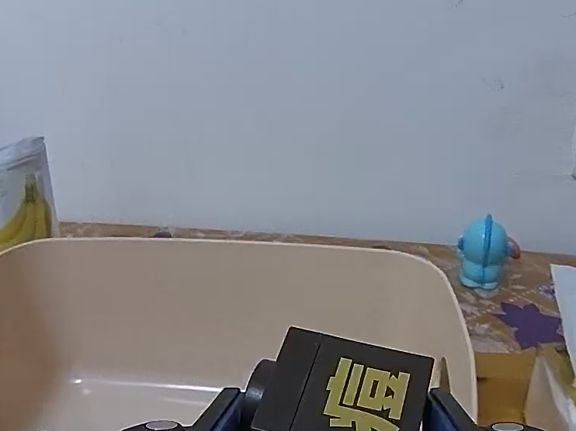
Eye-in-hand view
Question: Width across the blue figurine, please. (Unit: meters) Roughly is fine.
Answer: The physical width of the blue figurine comes out to 0.05m.

Question: How much distance separates the camera from the beige plastic bin (meters)? Roughly is fine.
Answer: From the lens, the beige plastic bin is about 0.38m away.

